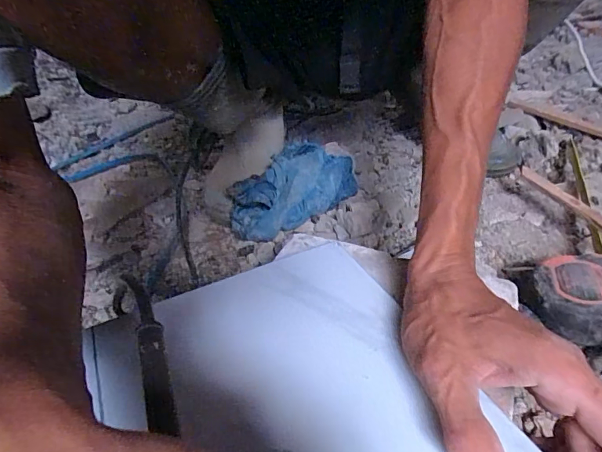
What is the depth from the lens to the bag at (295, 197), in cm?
53.7
